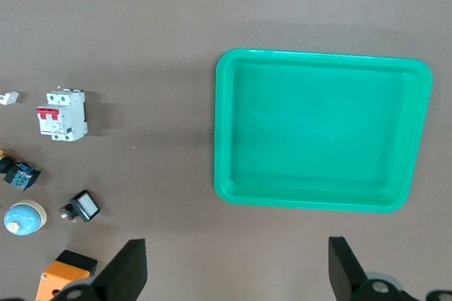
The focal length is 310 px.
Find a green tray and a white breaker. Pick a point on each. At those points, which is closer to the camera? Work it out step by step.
Green tray: pixel (318, 129), depth ≈ 52.3 cm
White breaker: pixel (61, 117), depth ≈ 46.3 cm
Compare the depths: 46.3 < 52.3
Closer: white breaker
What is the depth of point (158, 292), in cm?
63.0
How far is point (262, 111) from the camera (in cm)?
51.7
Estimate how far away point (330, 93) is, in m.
0.504
